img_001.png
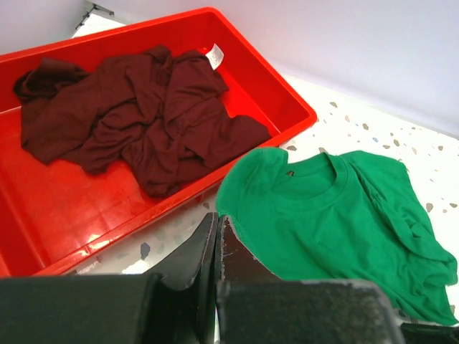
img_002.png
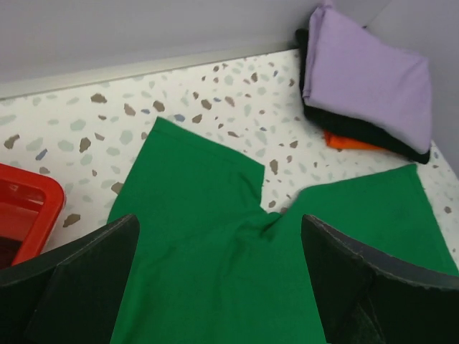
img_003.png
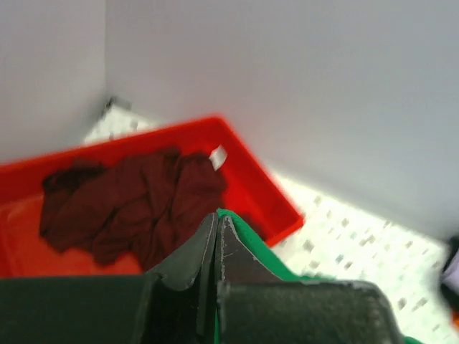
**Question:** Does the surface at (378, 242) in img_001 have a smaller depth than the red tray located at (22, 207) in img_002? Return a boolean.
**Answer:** false

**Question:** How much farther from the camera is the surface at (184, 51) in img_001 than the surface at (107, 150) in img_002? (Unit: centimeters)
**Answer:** 17.6 centimetres

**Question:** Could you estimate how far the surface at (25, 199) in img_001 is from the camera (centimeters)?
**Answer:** about 34.9 centimetres

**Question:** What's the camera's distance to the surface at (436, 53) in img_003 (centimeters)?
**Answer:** about 43.4 centimetres

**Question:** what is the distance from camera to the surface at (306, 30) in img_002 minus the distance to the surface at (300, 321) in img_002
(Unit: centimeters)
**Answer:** about 18.9 centimetres

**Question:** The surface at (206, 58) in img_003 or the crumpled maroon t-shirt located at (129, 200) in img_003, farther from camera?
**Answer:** the surface at (206, 58) in img_003

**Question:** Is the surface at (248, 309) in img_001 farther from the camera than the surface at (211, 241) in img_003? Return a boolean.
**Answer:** false

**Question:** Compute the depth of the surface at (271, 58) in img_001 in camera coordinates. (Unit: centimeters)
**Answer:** about 57.5 centimetres

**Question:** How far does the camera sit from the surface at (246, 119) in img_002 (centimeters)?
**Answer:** about 43.4 centimetres

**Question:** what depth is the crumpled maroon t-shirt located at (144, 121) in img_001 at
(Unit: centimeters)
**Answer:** about 40.3 centimetres

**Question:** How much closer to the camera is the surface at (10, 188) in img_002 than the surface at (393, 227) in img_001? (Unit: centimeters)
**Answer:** 17.4 centimetres

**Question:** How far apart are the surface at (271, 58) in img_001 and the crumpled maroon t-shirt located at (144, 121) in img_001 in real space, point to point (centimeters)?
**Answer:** about 31.6 centimetres

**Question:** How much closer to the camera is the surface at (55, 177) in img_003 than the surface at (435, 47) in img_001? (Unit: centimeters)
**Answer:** 7.2 centimetres

